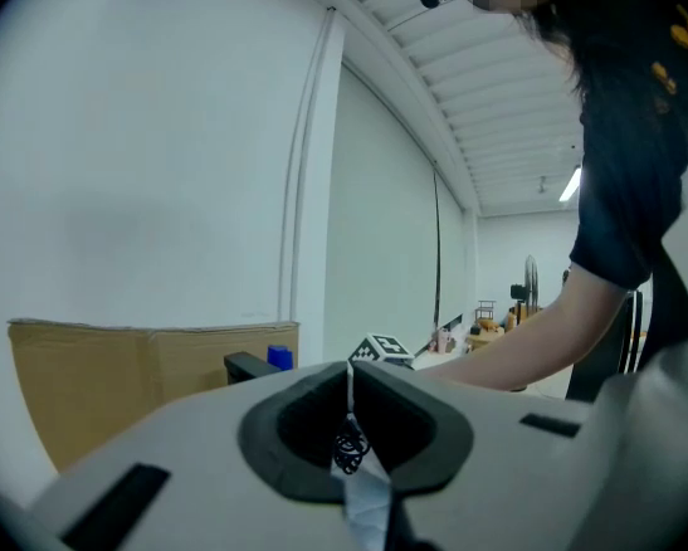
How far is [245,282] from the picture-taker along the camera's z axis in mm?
380

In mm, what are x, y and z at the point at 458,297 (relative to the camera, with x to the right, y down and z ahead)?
(1845, 366, 2781)

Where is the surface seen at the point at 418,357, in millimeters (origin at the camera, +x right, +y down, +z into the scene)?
(725, 815, 1716)

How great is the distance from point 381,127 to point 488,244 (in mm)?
3732

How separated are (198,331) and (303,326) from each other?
0.775ft

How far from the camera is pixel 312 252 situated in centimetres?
48.0

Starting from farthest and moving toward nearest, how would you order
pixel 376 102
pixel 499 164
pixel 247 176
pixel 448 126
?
pixel 499 164, pixel 448 126, pixel 376 102, pixel 247 176

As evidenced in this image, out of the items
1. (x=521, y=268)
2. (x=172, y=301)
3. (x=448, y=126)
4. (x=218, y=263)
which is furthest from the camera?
(x=521, y=268)

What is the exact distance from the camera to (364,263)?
3.219 feet

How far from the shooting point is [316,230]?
1.598 feet

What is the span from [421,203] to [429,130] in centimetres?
81.7

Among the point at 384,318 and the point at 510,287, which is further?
the point at 510,287

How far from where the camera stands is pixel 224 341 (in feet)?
1.053

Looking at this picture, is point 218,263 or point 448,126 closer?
point 218,263

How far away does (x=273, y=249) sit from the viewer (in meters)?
0.429

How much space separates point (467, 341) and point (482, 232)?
2.756 m

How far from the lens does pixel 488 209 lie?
3.443 metres

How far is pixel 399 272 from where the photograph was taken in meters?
1.270

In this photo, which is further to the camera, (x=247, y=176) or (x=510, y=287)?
(x=510, y=287)

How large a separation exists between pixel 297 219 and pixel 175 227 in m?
0.271

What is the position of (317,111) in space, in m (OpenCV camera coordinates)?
(-0.086, -0.516, 0.480)

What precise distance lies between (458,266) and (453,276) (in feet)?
1.402

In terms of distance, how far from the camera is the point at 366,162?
1.001 metres
